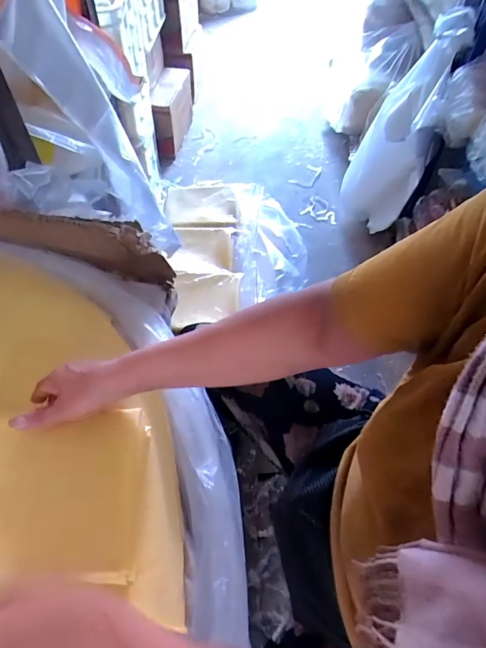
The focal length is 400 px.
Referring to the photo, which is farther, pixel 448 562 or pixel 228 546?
pixel 228 546

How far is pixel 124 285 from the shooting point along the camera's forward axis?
2.011 ft

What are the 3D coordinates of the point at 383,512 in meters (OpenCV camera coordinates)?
(0.121, 0.162, 0.345)

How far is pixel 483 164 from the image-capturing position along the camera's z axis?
85.5 centimetres

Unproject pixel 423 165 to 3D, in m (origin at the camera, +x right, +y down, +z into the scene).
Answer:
(0.491, -0.431, 1.099)

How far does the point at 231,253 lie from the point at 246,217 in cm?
15.9

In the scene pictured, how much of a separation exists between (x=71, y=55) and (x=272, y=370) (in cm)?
42.5

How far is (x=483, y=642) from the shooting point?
0.169 meters

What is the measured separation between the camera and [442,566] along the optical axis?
205 millimetres

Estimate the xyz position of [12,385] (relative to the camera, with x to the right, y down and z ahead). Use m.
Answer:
(-0.309, 0.082, 0.541)

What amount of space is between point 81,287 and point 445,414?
1.728ft

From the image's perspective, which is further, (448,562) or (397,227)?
(397,227)

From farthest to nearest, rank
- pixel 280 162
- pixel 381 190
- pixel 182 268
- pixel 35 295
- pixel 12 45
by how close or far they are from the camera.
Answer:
1. pixel 280 162
2. pixel 381 190
3. pixel 182 268
4. pixel 35 295
5. pixel 12 45

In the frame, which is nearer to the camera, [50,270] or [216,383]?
[216,383]

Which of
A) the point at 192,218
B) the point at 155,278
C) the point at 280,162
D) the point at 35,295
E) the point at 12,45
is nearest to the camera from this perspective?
the point at 12,45

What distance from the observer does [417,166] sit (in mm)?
1108

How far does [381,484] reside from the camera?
350 millimetres

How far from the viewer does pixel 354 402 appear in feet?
1.882

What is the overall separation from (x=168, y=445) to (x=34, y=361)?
23.0 cm

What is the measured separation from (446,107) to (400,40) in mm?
662

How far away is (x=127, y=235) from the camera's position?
54.1cm

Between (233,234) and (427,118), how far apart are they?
531mm

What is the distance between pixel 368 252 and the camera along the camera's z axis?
142.4 centimetres
